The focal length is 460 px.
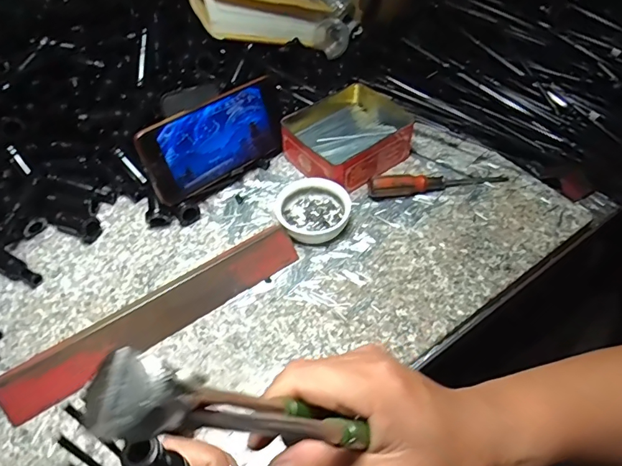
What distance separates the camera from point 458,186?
0.49m

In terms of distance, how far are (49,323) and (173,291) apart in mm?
115

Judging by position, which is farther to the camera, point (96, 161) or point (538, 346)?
point (538, 346)

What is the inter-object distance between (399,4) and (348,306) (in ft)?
1.73

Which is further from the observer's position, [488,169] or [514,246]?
[488,169]

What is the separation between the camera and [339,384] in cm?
20.5

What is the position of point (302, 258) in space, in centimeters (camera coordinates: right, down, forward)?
(-0.8, 2.5, 43.7)

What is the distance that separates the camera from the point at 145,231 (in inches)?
18.35

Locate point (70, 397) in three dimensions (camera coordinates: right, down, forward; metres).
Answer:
(-0.190, 0.130, 0.360)

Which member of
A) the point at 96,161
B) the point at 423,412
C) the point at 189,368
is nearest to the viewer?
the point at 423,412

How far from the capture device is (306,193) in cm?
47.5

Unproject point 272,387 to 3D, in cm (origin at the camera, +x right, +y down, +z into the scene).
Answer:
(-1.7, 7.1, 20.9)

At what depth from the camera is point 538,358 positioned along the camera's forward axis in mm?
740

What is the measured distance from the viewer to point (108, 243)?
1.500 feet

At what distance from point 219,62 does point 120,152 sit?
166 millimetres

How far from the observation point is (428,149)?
540mm

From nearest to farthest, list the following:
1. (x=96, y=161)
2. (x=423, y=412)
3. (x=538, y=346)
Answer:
(x=423, y=412) → (x=96, y=161) → (x=538, y=346)

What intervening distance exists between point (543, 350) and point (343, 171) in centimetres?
51.3

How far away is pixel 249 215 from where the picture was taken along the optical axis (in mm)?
477

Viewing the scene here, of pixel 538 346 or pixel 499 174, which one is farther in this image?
pixel 538 346

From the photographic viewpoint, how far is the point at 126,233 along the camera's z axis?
0.47 meters

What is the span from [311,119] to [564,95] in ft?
0.96

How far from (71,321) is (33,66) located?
0.27 m
